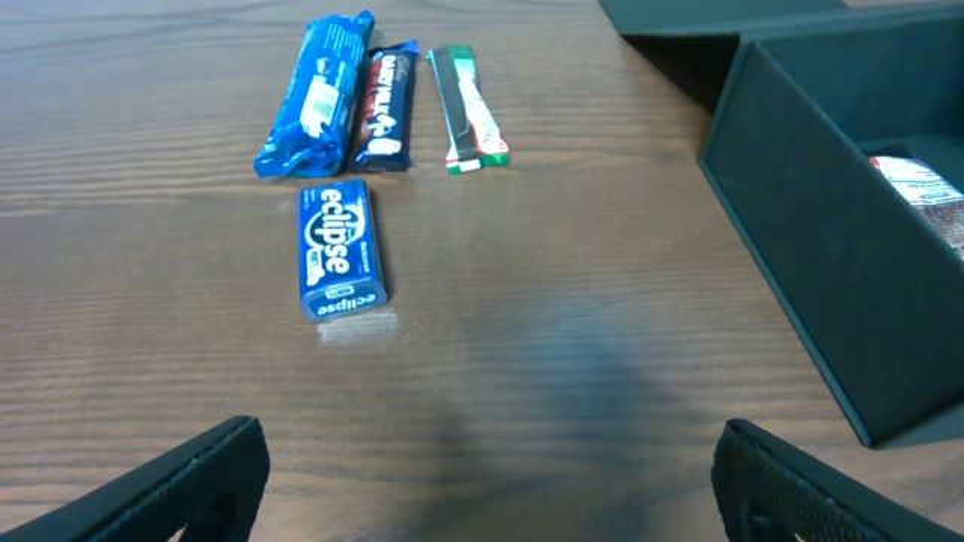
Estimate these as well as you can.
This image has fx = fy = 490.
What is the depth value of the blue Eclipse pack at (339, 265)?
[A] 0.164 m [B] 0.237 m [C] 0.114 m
[B] 0.237 m
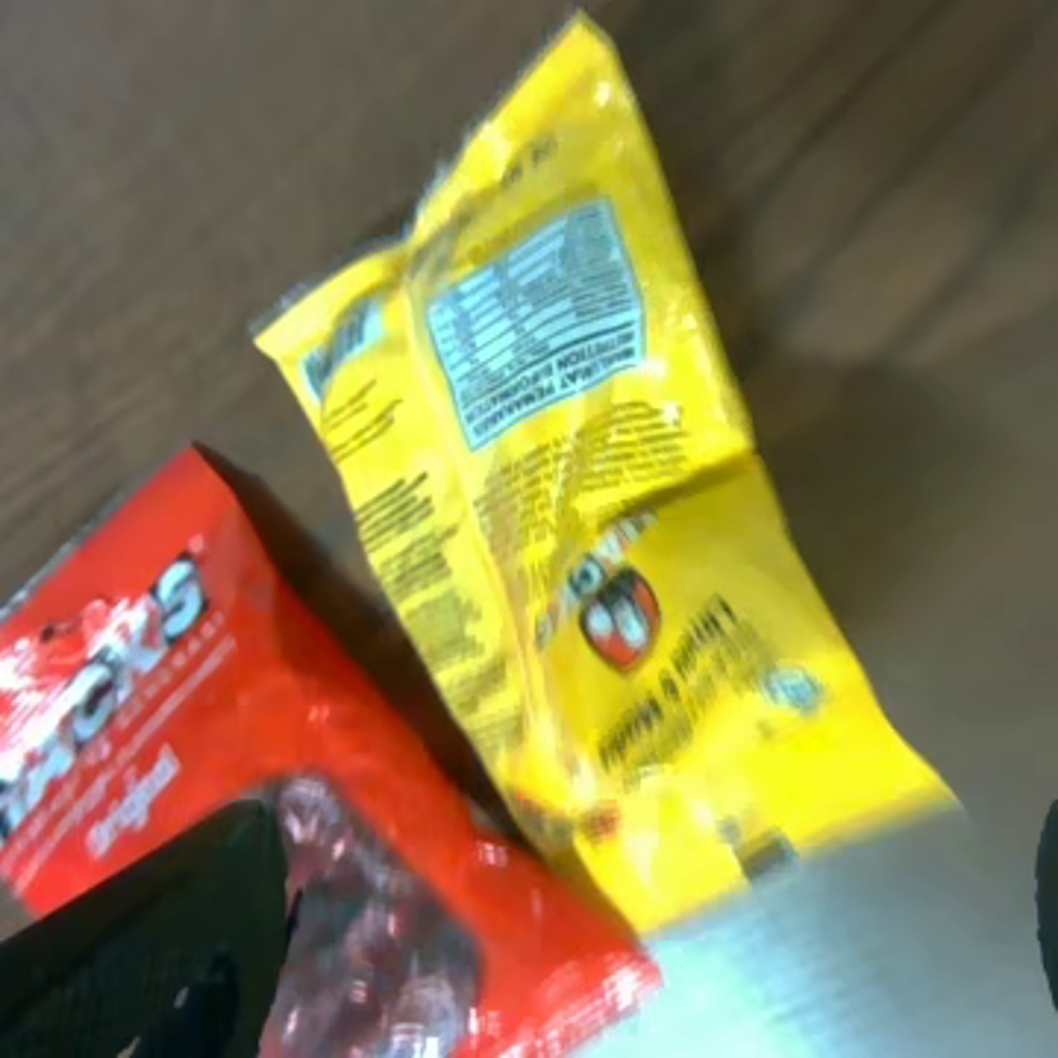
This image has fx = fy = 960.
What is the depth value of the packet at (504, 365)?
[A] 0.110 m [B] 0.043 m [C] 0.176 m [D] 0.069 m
[C] 0.176 m
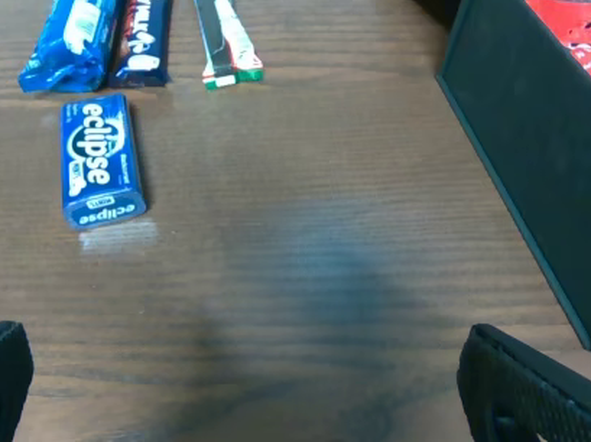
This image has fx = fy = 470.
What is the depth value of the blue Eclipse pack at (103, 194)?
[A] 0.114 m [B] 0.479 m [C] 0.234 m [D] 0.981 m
[C] 0.234 m
